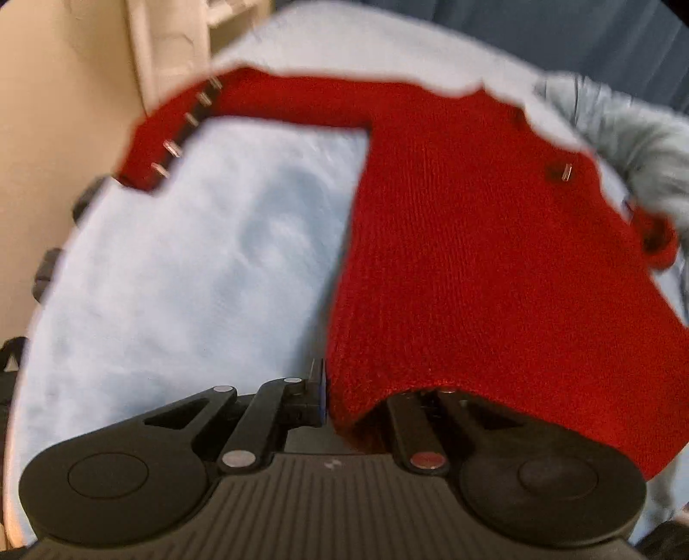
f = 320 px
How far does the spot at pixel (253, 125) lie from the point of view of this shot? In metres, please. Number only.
0.345
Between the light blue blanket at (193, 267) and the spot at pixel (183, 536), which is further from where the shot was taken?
light blue blanket at (193, 267)
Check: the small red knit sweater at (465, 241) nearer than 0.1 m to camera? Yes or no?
no
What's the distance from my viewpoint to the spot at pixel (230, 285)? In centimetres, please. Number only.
23.5
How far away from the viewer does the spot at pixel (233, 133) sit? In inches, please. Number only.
13.1
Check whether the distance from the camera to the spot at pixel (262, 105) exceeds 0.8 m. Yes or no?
no
